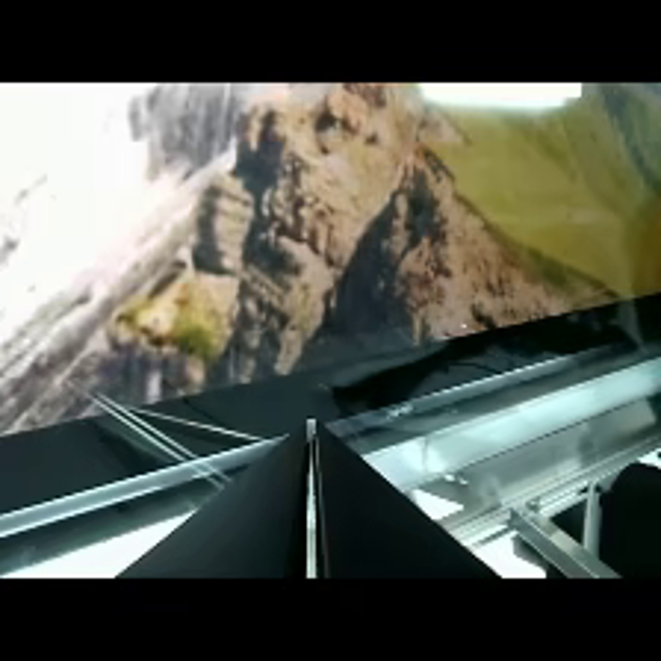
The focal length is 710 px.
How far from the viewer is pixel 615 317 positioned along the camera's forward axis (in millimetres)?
713

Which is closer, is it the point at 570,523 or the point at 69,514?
the point at 69,514

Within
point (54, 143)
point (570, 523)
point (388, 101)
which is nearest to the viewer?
point (54, 143)

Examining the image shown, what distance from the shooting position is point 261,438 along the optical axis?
462mm

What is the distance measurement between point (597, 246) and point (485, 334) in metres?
0.173

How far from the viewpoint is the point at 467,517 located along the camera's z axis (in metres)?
0.602

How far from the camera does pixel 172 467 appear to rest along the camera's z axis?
16.79 inches

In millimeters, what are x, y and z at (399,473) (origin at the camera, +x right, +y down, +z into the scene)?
(70, 100, 540)

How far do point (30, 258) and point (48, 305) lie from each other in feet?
0.083

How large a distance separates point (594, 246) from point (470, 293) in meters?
0.180

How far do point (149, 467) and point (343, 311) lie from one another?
0.545 ft

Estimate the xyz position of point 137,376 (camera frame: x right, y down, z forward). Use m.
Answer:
(-0.096, 0.019, 0.397)

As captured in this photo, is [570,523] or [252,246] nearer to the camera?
[252,246]

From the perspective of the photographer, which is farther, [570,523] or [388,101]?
[570,523]

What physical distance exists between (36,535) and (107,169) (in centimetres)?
19.9

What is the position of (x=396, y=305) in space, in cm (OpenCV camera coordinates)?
(6.5, -2.7, 51.8)

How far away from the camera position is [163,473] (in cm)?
42.3

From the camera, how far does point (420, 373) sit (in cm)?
54.7

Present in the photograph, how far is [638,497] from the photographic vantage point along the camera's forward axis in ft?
2.321

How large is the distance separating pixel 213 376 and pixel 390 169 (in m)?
0.186

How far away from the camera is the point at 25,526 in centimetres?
37.8

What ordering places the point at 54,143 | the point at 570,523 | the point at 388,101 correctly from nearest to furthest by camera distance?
1. the point at 54,143
2. the point at 388,101
3. the point at 570,523

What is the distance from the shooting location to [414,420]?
54.9 centimetres
